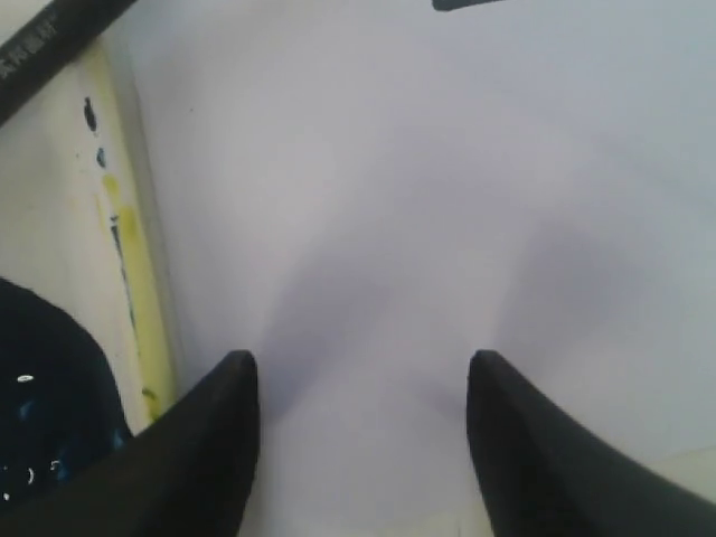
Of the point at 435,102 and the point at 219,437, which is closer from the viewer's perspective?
the point at 219,437

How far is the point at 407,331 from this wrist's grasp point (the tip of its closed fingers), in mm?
21

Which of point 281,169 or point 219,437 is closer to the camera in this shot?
point 219,437

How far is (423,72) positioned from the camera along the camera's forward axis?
145 mm

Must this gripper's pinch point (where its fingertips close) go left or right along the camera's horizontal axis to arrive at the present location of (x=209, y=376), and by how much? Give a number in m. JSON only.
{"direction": "left", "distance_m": 0.029}

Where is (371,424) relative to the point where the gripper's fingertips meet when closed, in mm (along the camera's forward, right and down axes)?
(11, 2, 11)

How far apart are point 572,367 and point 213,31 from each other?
12.4 cm

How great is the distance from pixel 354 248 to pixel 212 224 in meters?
0.036

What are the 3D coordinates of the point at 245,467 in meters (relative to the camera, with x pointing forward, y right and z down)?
(0.106, -0.021, 0.043)

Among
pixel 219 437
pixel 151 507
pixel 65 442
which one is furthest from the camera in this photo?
pixel 65 442

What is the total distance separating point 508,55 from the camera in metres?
0.146

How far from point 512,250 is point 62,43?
114 millimetres

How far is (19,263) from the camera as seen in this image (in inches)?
5.15

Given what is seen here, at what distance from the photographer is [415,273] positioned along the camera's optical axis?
136 millimetres

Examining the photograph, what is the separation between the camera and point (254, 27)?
146 millimetres

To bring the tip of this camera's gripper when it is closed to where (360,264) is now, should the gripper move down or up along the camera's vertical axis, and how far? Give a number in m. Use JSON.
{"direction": "up", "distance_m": 0.027}

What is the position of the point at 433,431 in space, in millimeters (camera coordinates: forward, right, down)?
(131, 18, 44)

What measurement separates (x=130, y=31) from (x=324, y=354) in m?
0.097

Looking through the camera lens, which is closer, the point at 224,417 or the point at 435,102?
the point at 224,417

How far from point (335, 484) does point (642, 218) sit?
100 millimetres

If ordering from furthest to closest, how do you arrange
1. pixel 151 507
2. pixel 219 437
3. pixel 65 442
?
pixel 65 442 → pixel 219 437 → pixel 151 507

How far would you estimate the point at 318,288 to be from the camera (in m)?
0.135

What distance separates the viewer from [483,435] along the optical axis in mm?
106

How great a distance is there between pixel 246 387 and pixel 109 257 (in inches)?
1.86

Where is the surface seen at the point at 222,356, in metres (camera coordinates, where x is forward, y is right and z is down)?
(0.132, -0.032, 0.027)

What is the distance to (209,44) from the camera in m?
0.145

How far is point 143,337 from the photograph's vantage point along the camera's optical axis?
0.122 metres
